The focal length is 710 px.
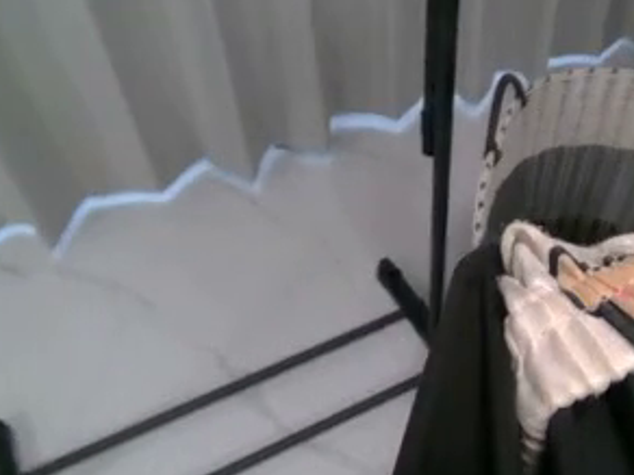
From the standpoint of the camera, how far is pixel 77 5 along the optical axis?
128.5 centimetres

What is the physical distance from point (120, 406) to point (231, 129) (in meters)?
0.60

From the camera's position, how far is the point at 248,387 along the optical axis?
4.082ft

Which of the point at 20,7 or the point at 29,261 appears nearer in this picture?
the point at 20,7

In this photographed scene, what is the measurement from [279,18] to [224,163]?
13.58 inches

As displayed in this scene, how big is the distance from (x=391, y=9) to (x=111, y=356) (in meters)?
0.88

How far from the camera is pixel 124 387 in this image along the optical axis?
50.29 inches

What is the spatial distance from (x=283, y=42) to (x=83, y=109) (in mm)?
396

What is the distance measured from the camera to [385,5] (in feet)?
4.92

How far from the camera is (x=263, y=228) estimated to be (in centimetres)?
152.1

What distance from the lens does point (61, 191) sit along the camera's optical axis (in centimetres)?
151.3

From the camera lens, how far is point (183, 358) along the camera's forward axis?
1.31m

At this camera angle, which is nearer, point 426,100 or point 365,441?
point 426,100

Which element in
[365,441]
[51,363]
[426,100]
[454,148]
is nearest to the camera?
[426,100]

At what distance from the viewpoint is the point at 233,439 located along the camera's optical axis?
1178mm

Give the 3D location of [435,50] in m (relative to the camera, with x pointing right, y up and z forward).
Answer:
(0.143, 0.222, 0.845)

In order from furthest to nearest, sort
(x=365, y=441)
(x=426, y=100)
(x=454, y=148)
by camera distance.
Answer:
1. (x=454, y=148)
2. (x=365, y=441)
3. (x=426, y=100)

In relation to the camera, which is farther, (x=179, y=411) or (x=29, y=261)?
(x=29, y=261)

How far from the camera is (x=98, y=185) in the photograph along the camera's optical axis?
1.56 meters

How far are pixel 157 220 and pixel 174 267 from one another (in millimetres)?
145

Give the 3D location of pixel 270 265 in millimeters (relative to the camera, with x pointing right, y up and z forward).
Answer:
(-85, -58, 1445)

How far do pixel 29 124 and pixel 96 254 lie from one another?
0.889 feet

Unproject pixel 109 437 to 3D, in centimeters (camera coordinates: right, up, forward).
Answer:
(-32.8, -32.5, 120.0)
